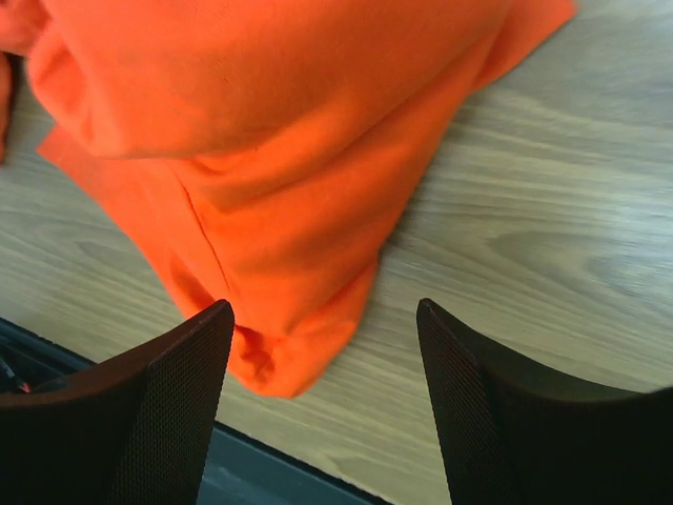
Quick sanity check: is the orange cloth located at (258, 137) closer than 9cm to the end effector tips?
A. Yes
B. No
A. Yes

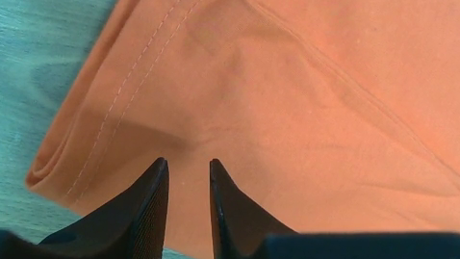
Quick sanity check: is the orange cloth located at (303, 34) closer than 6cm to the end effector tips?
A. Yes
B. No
B. No

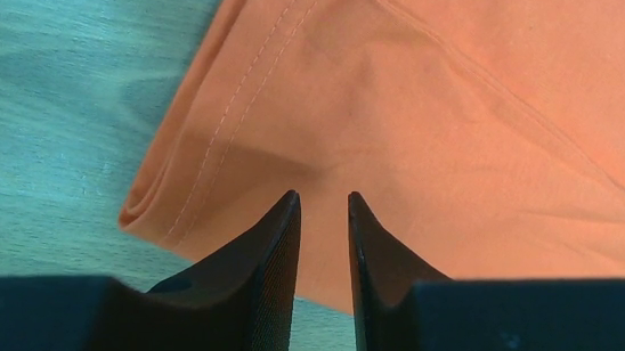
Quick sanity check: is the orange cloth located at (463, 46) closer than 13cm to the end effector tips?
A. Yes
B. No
A. Yes

